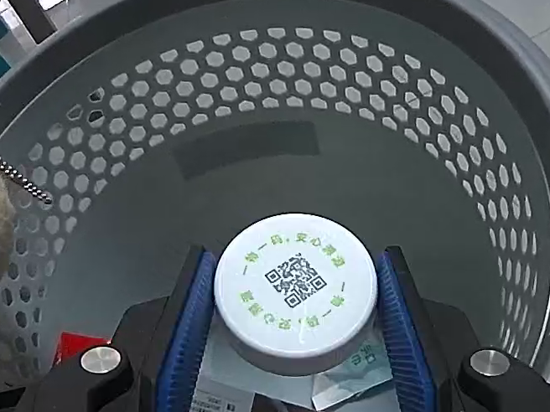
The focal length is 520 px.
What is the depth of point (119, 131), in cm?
27.3
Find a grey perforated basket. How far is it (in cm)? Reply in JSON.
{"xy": [358, 94], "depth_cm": 25.9}
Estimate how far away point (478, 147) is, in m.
0.203
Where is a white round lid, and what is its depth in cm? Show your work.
Pixel: (298, 286)
Endpoints: (221, 255), (364, 327)
Size in pixels = √((364 - 221)² + (327 - 255)²) = 160 px
True size ≈ 3.7 cm
Depth = focal length · true size / size in pixels = 520 · 3.7 / 160 = 12.0 cm
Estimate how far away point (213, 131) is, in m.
0.299
